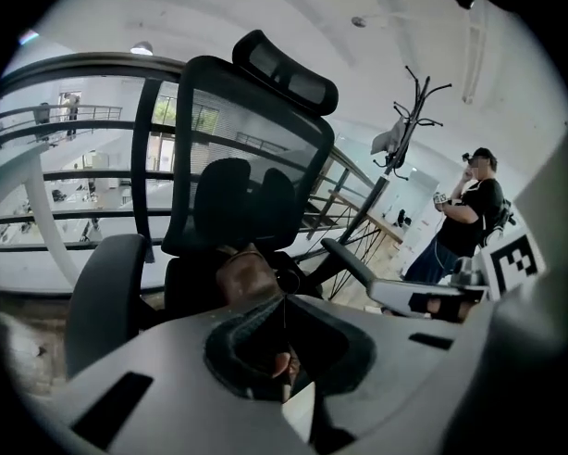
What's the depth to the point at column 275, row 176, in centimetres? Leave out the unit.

41.3

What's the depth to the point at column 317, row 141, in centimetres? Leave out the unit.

43.8

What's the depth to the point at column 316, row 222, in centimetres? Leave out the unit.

141.4

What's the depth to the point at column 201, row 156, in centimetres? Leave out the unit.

27.6

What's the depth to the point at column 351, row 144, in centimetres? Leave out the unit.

316.1

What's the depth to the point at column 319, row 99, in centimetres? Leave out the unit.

35.5

